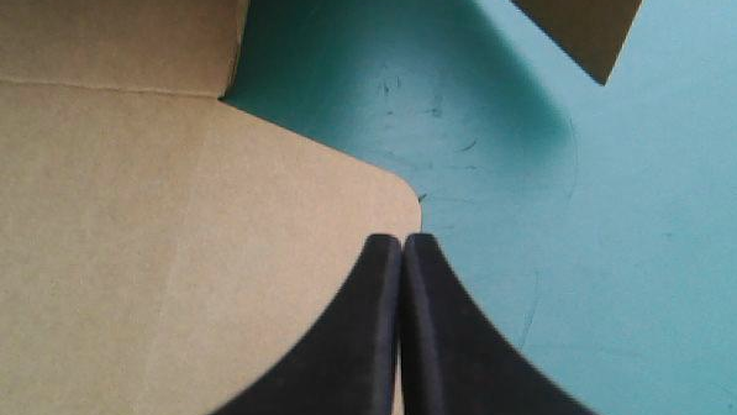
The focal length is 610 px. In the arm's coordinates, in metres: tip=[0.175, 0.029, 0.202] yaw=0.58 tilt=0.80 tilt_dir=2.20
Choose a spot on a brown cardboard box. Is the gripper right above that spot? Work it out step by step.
Brown cardboard box: pixel (168, 220)
Spot straight below the gripper: (407, 333)
Error right in the image ≈ -0.090 m
Error up in the image ≈ 0.038 m
Image right, in the arm's axes = (cos(yaw), sin(yaw)) = (cos(0.58), sin(0.58)) = (0.836, 0.548)
Image up, in the arm's axes = (-sin(yaw), cos(yaw)) = (-0.548, 0.836)
Move = error right × image right + error up × image up = -0.090 × (0.836, 0.548) + 0.038 × (-0.548, 0.836) = (-0.096, -0.018) m
New position = tip + move = (0.175, 0.029) + (-0.096, -0.018) = (0.079, 0.011) m
Distance to move = √((-0.096)² + (-0.018)²) = 0.098 m
Lined up (within 0.02 m)? 0.098 ≥ 0.02, so no
